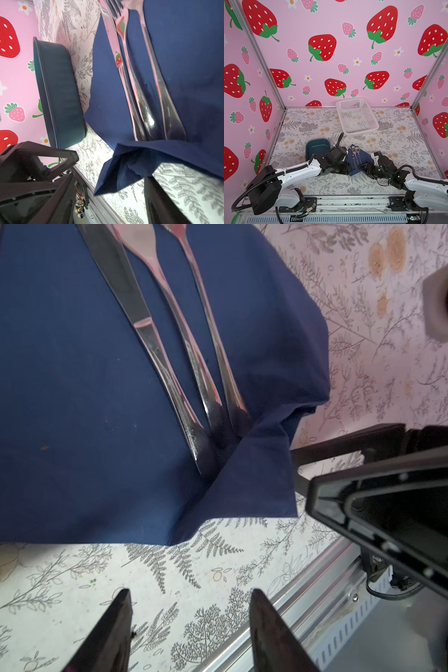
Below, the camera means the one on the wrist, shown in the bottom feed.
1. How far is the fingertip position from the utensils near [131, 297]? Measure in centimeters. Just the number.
13.7
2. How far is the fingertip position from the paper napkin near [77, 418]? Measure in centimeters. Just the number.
9.4
